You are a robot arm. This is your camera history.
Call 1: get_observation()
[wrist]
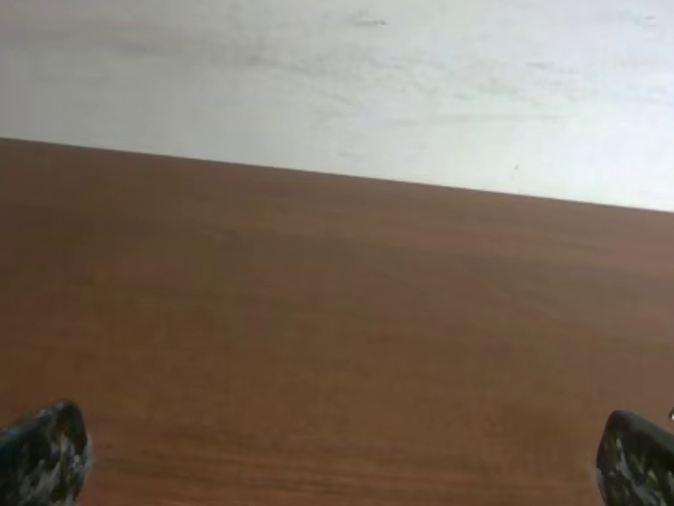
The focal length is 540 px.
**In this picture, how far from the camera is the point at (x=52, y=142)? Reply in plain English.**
I'd estimate 65.6 cm.

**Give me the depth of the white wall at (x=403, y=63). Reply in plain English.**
I'd estimate 55.8 cm.

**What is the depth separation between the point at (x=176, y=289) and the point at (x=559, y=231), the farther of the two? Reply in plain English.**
Around 12.8 cm deeper.

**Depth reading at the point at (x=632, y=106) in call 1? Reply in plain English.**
About 55.0 cm from the camera.

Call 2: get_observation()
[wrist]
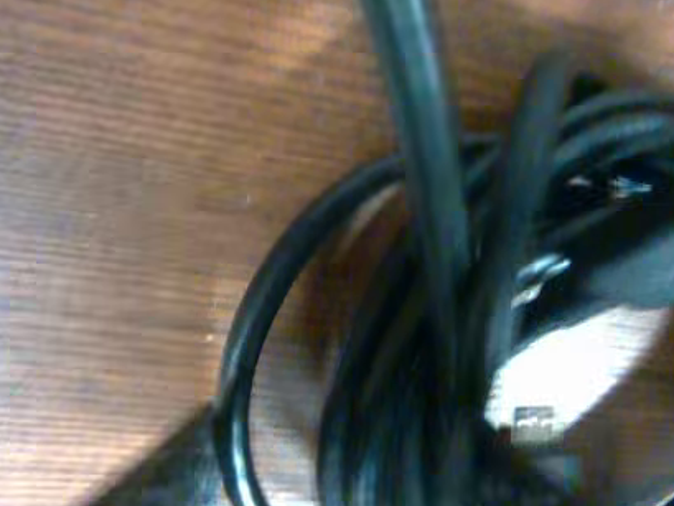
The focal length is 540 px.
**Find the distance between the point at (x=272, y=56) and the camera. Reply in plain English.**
8.4 cm or so.

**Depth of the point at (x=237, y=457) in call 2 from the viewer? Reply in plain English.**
It's roughly 9.4 cm from the lens.

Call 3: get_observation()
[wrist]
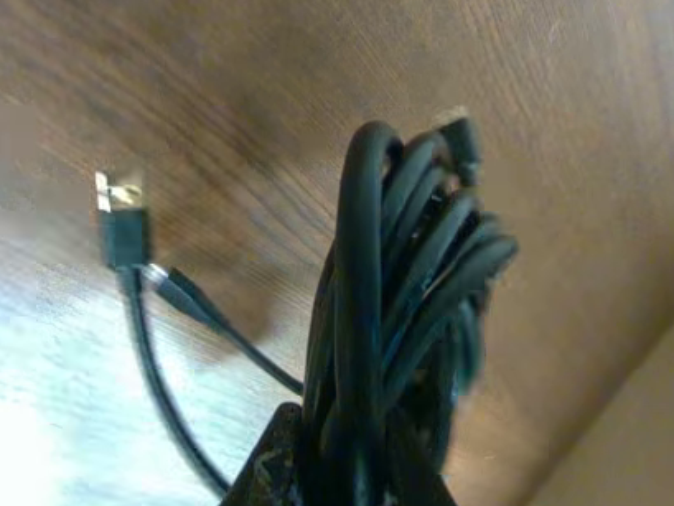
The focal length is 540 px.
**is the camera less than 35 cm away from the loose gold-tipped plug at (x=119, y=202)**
Yes.

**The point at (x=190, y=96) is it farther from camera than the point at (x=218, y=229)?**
No.

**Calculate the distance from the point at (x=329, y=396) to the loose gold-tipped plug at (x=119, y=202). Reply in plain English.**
Best guess: 19.0 cm.

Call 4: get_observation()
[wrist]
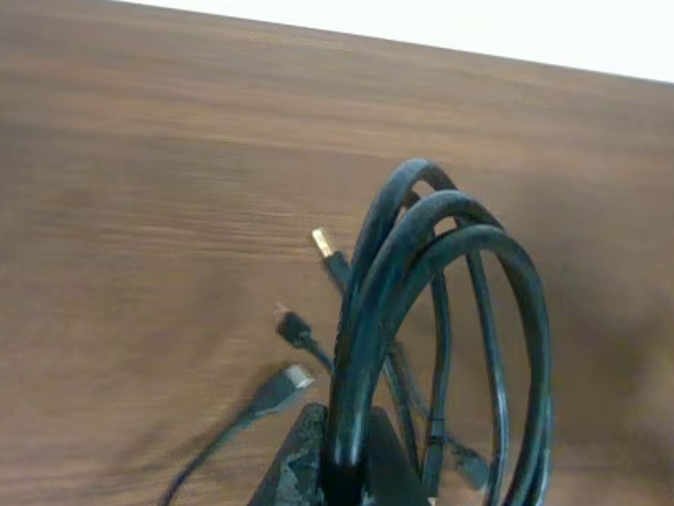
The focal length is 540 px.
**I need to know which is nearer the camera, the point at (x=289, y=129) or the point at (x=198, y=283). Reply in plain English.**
Closer: the point at (x=198, y=283)

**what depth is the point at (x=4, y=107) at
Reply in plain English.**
41.4 cm.

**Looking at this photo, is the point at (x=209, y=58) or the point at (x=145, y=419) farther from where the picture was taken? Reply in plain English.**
Probably the point at (x=209, y=58).

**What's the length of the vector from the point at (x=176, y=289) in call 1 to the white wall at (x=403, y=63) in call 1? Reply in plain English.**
Somewhere around 33.0 cm.

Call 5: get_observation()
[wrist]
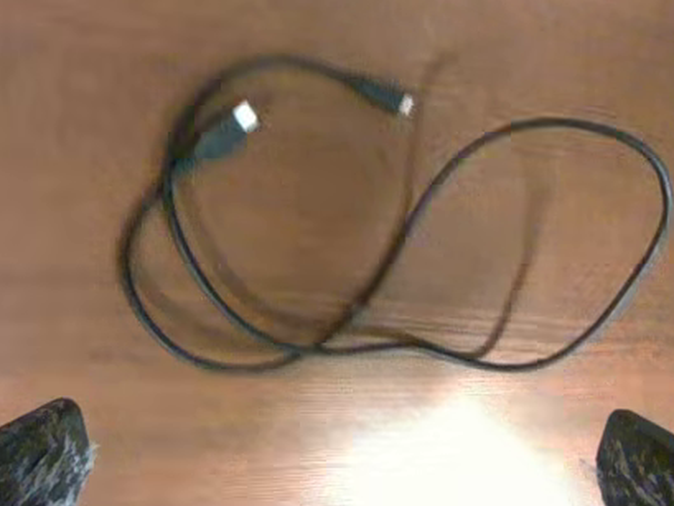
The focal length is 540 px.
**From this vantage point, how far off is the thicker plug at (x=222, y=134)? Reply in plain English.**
It's 31.0 cm away.

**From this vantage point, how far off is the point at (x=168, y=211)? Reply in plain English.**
The depth is 30.1 cm.

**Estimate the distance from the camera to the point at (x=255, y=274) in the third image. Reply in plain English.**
It's roughly 30.7 cm from the lens.

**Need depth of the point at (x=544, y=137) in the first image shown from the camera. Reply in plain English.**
It's about 57.9 cm away.

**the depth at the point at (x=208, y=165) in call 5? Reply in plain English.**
I'd say 31.0 cm.

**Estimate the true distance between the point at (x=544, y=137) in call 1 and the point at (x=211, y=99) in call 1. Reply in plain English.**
It comes to 37.3 cm.

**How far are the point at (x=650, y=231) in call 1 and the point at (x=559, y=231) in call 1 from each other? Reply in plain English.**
~10.6 cm

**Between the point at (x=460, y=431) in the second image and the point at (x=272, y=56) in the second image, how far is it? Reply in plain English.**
They're about 6.8 cm apart.

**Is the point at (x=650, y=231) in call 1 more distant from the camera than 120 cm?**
No.

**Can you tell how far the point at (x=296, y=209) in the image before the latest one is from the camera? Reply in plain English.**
Approximately 42.2 cm.

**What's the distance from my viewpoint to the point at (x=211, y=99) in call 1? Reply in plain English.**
It's roughly 60.4 cm from the lens.

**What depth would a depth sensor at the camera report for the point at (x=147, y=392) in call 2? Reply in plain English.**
About 9.9 cm.

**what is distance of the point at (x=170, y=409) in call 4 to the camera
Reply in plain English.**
It's 33.9 cm away.

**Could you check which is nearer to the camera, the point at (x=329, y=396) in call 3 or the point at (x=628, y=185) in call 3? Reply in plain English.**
The point at (x=329, y=396) in call 3, I think.

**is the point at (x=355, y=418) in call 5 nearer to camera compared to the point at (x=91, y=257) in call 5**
No.

